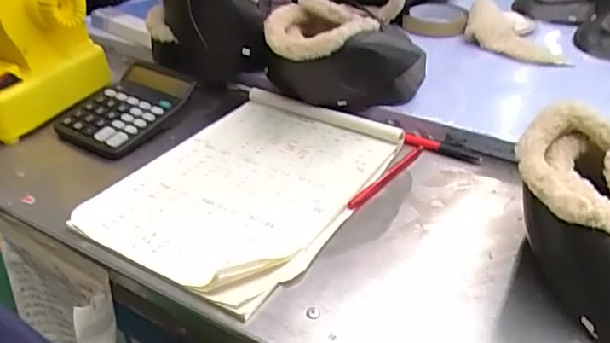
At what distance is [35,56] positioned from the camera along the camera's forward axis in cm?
67.8

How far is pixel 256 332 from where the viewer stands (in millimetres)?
405

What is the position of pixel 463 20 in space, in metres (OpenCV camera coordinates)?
(0.243, -0.231, 0.817)

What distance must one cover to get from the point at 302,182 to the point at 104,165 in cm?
23.2

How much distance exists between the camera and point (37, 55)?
26.67 inches

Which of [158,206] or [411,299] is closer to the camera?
[411,299]

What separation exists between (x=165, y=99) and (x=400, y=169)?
29.9 cm

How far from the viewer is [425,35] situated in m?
0.85

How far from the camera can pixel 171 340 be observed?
1.529ft

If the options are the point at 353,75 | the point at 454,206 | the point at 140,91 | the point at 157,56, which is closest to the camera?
the point at 454,206

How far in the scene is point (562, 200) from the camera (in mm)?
365

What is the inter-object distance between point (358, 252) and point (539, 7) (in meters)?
0.65

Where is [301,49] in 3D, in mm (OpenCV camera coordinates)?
(-4, -129, 565)

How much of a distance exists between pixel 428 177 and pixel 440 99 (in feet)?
0.60

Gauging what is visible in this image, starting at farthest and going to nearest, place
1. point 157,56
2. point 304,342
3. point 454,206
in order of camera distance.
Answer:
1. point 157,56
2. point 454,206
3. point 304,342

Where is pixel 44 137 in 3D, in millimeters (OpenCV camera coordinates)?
(-315, -41, 647)

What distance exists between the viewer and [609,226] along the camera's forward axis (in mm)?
356

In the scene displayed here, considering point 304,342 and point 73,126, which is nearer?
point 304,342

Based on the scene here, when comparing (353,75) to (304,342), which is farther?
(353,75)

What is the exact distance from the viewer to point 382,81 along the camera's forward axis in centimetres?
63.5

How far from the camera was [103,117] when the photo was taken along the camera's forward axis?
0.64m

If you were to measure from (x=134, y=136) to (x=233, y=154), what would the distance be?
0.12m

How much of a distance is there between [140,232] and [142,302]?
0.06 m
